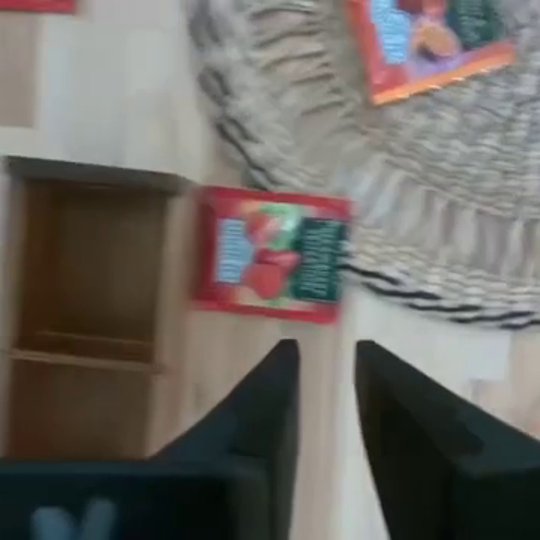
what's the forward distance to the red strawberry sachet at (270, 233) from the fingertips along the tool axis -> 14.2 cm
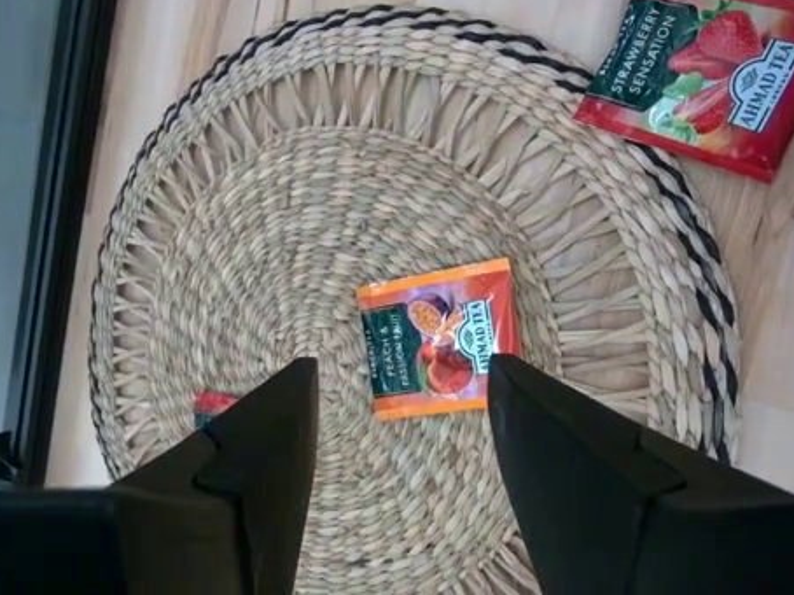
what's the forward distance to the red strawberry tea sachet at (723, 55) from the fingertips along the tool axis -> 12.9 cm
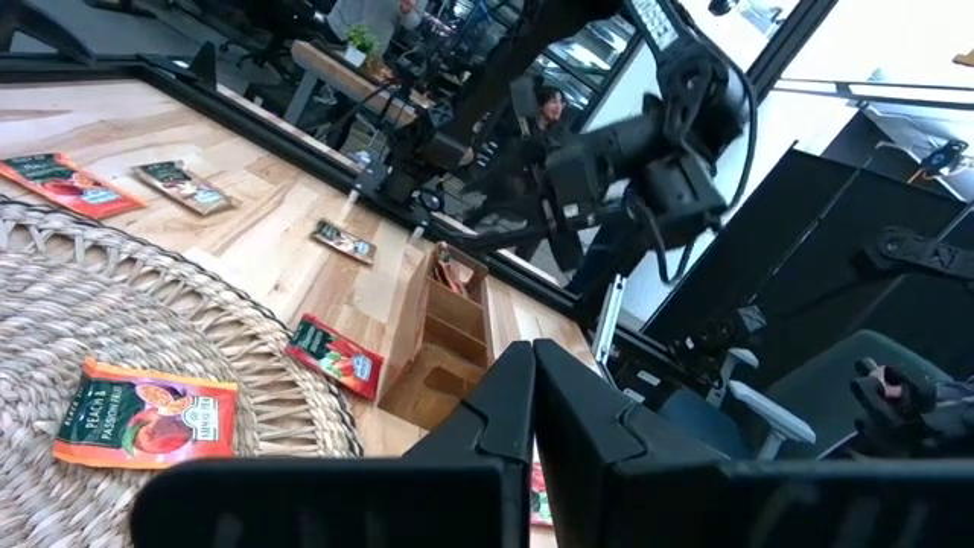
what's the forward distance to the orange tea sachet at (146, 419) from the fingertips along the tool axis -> 10.8 cm
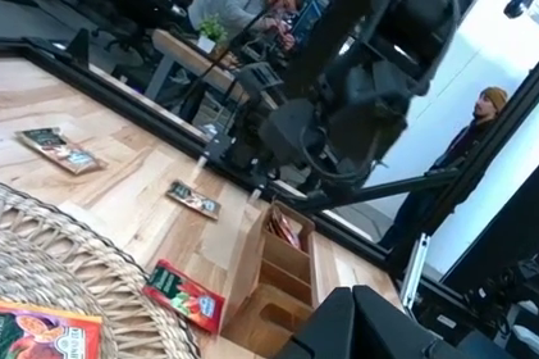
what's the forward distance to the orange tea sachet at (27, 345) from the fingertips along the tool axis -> 10.8 cm
